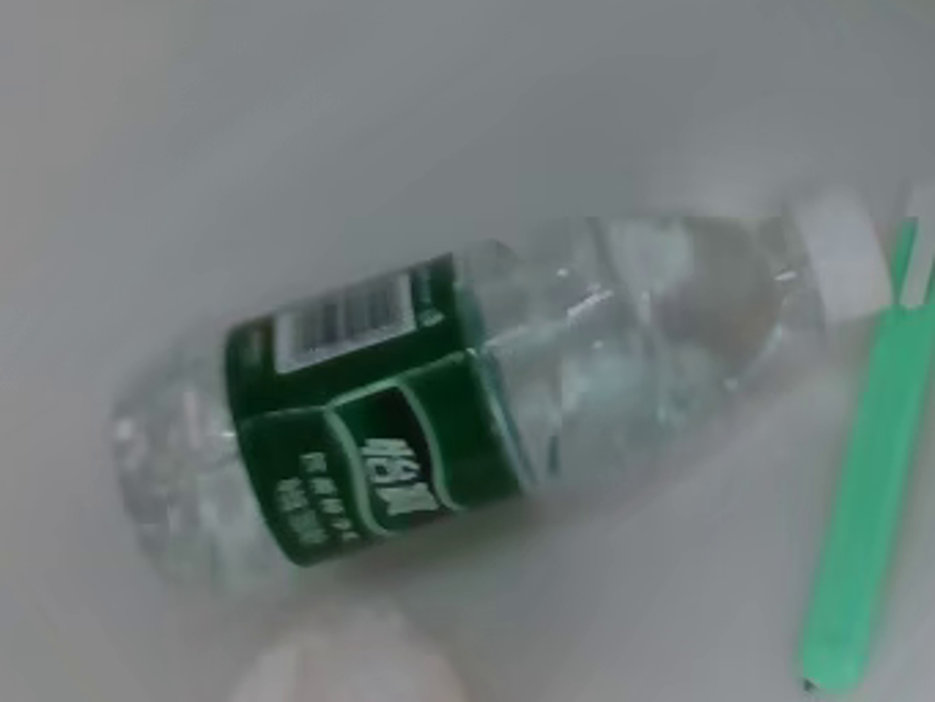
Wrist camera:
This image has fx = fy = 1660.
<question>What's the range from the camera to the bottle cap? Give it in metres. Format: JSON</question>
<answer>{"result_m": 0.423}</answer>
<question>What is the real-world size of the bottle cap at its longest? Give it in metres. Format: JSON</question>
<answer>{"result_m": 0.034}</answer>
